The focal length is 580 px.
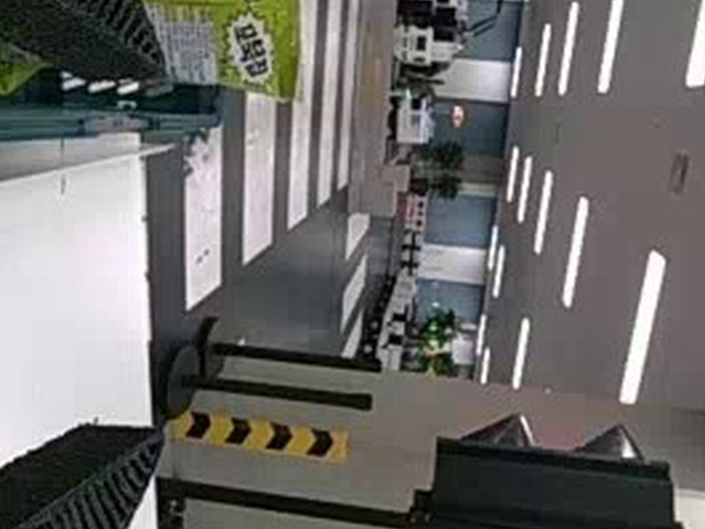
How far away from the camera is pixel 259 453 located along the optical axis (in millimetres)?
2682

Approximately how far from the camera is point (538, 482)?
1.731 m

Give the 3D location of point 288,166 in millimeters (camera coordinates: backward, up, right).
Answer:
(-4107, 699, -446)

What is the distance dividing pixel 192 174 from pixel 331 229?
11.274 ft

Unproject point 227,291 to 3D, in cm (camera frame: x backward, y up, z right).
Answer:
(-321.3, -14.5, -68.0)

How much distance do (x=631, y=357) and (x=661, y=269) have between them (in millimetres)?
733

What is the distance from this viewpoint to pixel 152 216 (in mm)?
2292

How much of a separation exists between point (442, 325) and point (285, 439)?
353.33 inches

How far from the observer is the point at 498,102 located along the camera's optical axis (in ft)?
45.323

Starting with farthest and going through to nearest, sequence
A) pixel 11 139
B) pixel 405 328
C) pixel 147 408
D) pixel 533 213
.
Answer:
1. pixel 405 328
2. pixel 533 213
3. pixel 147 408
4. pixel 11 139

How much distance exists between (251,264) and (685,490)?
8.239 ft

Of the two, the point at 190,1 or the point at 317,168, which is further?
the point at 317,168

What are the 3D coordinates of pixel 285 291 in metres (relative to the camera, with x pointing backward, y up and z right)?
(-4.483, -0.203, -0.503)

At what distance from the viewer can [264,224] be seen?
3714 mm

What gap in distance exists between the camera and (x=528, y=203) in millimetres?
10044

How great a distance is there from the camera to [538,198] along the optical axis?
9.113m

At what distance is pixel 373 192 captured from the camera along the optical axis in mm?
6924

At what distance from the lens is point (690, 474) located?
8.059 feet

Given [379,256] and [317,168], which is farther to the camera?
[379,256]

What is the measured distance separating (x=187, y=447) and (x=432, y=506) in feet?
4.608

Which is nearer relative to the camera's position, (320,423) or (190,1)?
(190,1)

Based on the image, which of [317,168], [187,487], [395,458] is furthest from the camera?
[317,168]

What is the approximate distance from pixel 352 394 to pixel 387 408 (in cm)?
45.4
